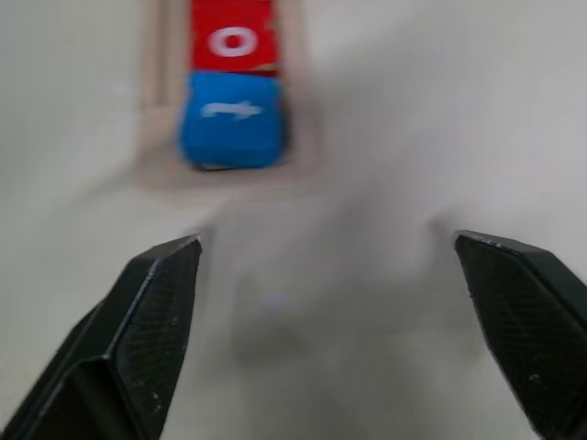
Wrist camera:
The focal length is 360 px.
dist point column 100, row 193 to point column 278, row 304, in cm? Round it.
7
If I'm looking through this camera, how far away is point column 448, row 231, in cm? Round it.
12
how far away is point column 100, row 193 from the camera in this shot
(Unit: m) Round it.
0.12
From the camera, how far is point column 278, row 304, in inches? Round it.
4
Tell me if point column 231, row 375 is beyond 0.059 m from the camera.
yes
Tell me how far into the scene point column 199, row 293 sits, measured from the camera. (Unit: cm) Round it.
11
